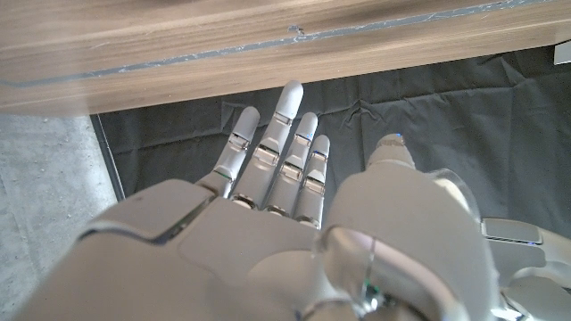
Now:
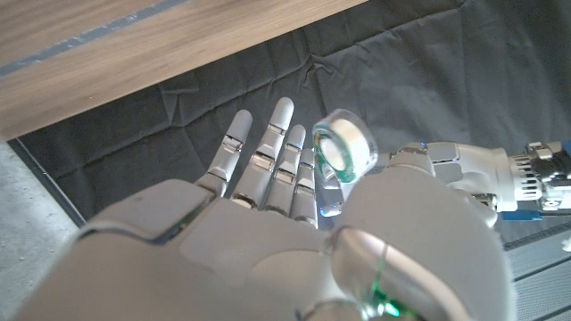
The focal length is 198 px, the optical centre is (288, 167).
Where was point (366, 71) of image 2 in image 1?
[409, 125]
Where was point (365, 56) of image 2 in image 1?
[410, 111]
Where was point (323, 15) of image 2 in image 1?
[380, 69]
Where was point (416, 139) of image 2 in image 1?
hidden
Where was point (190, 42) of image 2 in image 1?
[267, 71]
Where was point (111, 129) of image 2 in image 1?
[172, 124]
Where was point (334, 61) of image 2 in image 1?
[380, 110]
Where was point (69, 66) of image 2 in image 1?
[174, 71]
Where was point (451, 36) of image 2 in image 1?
[500, 111]
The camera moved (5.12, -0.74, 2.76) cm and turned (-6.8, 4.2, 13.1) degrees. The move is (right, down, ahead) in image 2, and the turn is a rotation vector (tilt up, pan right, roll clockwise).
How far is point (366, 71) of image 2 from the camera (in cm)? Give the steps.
Same point in image 1: (409, 125)
Lens distortion: small, but non-square pixels can throw off triangulation
Depth by eye ≈ 54.4 cm
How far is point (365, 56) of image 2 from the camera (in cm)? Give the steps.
Same point in image 1: (410, 111)
Lens distortion: small, but non-square pixels can throw off triangulation
Depth by eye ≈ 53.5 cm
